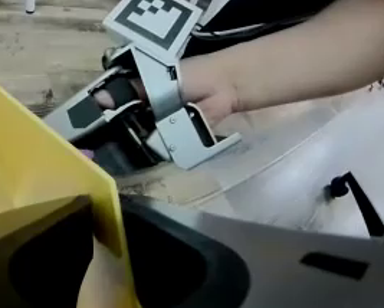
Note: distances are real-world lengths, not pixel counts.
- d(pixel x=217, y=185, pixel x=246, y=103): 33.5 cm
- pixel x=78, y=143 distance from viewpoint: 15.7 cm
- farther from camera (pixel x=103, y=192 vs pixel x=246, y=103): pixel x=246, y=103
- depth at pixel x=217, y=185: 53.3 cm
